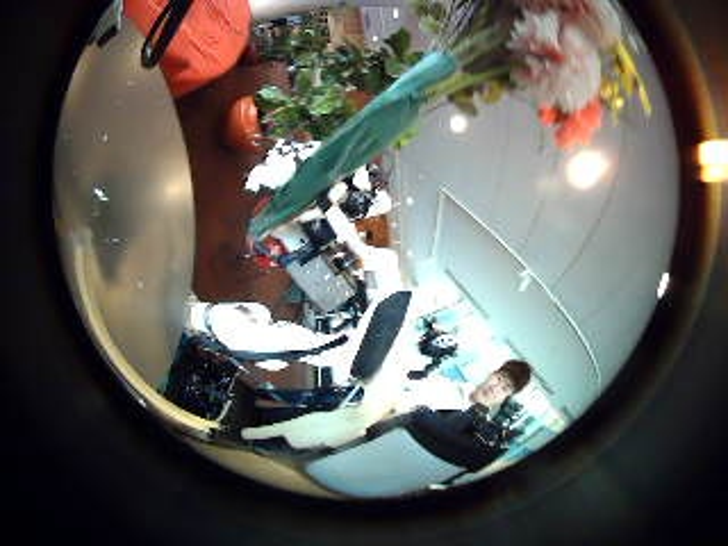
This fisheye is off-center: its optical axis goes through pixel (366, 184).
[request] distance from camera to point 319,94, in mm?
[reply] Estimated at 989 mm.
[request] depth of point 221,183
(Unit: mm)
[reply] It's roughly 1445 mm from the lens.
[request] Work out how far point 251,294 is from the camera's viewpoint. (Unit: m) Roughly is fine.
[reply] 1.42 m from the camera.
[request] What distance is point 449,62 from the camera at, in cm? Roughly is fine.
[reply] Looks like 9 cm.
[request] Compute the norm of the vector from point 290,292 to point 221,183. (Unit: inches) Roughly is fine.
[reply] My estimate is 74 in.
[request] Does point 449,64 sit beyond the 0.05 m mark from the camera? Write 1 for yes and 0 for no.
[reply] 1
